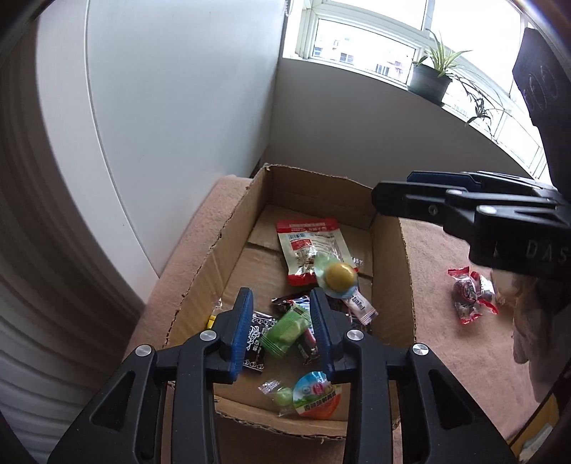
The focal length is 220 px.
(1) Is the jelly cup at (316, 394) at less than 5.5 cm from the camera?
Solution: No.
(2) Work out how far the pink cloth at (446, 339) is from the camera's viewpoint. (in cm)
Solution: 18.5 cm.
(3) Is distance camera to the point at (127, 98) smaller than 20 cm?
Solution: Yes.
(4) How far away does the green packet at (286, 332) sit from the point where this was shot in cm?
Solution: 15.1 cm.
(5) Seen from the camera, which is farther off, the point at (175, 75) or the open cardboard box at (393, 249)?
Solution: The open cardboard box at (393, 249).
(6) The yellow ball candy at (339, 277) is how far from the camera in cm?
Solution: 17.9 cm.
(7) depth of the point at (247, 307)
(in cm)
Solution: 10.0 cm.
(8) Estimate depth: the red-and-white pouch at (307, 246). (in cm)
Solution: 22.7 cm.
